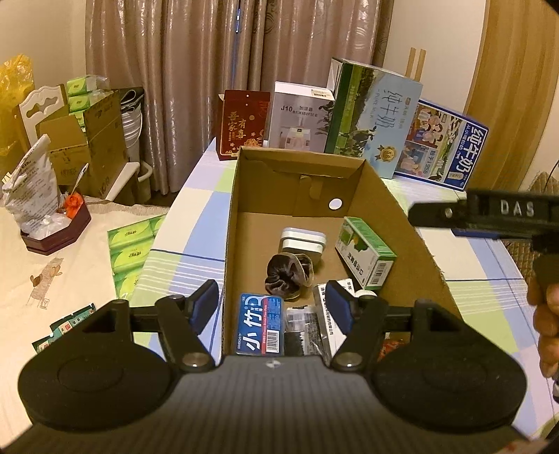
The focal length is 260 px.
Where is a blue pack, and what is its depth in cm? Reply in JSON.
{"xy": [258, 325], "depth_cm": 26.8}
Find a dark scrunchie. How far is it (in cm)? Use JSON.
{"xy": [288, 274], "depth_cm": 32.3}
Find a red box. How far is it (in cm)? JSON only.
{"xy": [241, 126], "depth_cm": 56.4}
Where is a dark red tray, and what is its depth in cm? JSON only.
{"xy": [54, 238], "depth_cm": 63.1}
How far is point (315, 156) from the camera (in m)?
0.40
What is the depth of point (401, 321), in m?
0.08
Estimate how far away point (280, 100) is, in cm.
51.8
